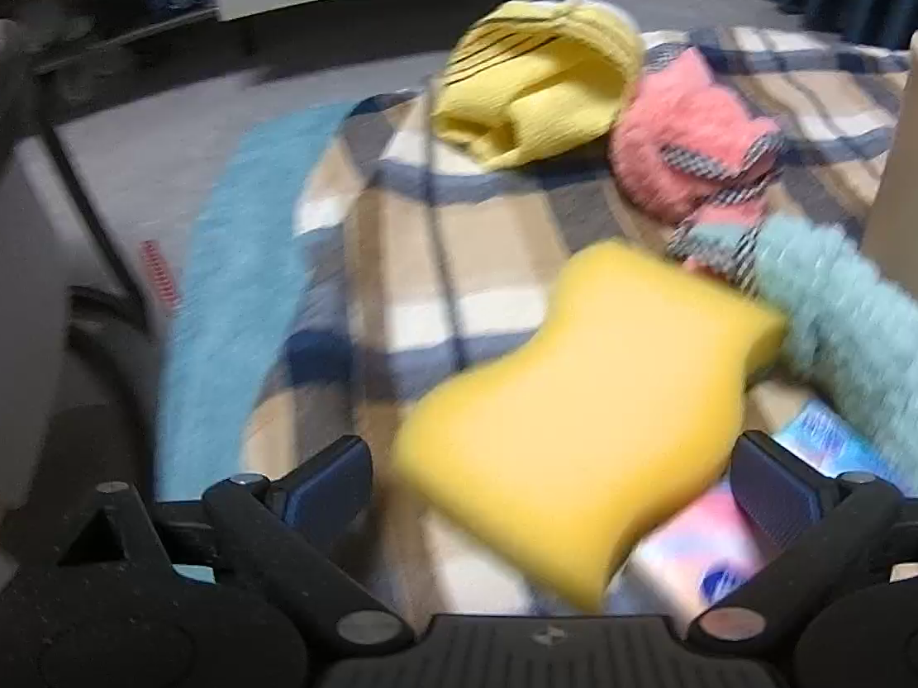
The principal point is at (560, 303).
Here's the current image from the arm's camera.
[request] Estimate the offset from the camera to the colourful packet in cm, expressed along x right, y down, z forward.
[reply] 3.6, 5.0, 11.7
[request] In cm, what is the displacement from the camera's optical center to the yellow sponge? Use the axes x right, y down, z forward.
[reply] 0.9, 2.2, 13.1
